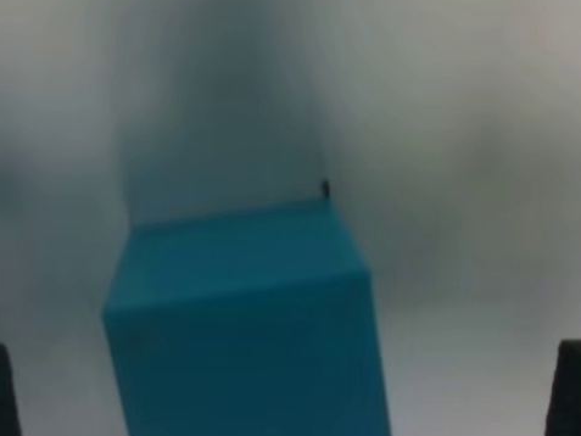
Q1. to get to the blue block, which way does the gripper go and how far on each axis
In cm, please. Use a full sentence.
A1. Getting the fingertips onto the blue block requires moving 0.8 centimetres to the left, 1.4 centimetres up and 0.7 centimetres back.

